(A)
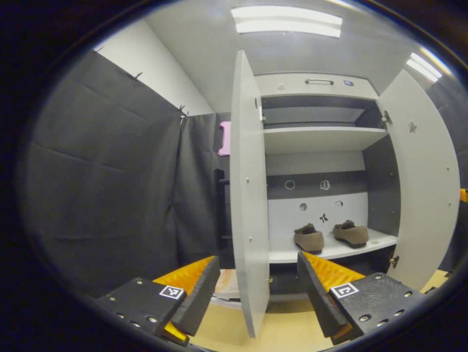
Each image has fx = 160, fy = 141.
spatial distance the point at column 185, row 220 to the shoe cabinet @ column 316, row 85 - 1.202 m.
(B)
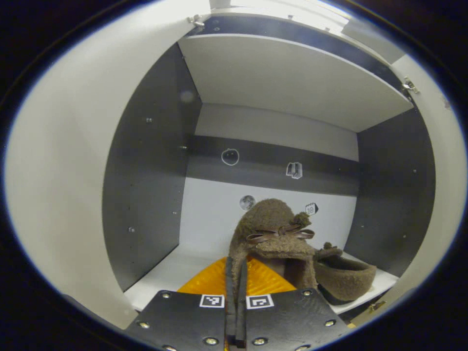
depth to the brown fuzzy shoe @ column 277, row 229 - 0.138 m.
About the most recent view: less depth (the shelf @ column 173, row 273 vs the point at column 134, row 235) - The point at column 134, row 235.
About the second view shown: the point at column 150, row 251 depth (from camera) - 0.207 m.
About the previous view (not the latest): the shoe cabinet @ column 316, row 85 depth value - 0.441 m.
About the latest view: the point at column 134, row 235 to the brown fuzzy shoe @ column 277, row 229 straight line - 0.176 m.
